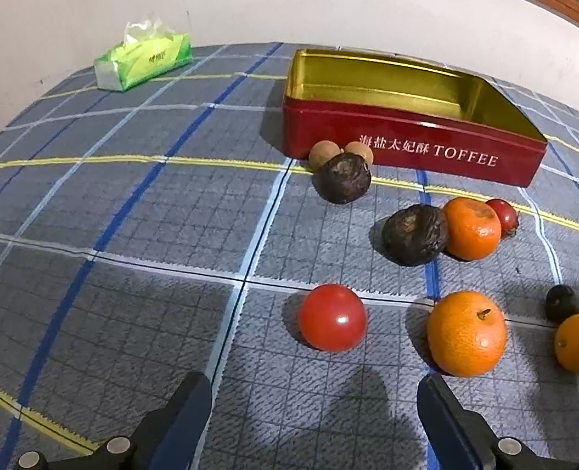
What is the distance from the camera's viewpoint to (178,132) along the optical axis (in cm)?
30.6

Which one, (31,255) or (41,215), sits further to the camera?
(41,215)

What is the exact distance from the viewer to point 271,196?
0.763ft

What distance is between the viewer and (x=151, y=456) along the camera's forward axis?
61 millimetres

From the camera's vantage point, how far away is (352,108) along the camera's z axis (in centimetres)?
23.2

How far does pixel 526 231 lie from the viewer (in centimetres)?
21.7

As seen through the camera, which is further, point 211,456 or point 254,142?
point 254,142

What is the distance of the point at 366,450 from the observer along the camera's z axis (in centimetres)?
11.7

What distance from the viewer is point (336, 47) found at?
0.559 m

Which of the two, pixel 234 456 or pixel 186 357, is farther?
pixel 186 357

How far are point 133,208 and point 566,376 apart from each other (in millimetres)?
305

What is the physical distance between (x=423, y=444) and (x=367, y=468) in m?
0.027

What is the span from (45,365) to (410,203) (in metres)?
0.254

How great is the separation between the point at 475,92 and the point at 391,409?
401 millimetres

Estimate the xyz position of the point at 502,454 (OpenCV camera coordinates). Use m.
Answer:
(0.051, 0.051, 0.056)

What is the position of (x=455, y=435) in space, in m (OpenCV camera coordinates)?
(0.043, 0.051, 0.068)

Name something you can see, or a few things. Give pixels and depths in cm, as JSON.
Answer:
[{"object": "green tissue pack", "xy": [144, 60], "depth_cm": 41.4}, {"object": "small tomato", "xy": [504, 216], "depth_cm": 19.3}, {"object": "stemmed orange", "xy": [466, 333], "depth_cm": 12.6}, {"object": "red tomato", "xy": [332, 317], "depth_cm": 13.8}, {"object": "open red toffee tin", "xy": [413, 135], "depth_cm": 24.1}]

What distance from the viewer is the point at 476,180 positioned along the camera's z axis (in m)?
0.260
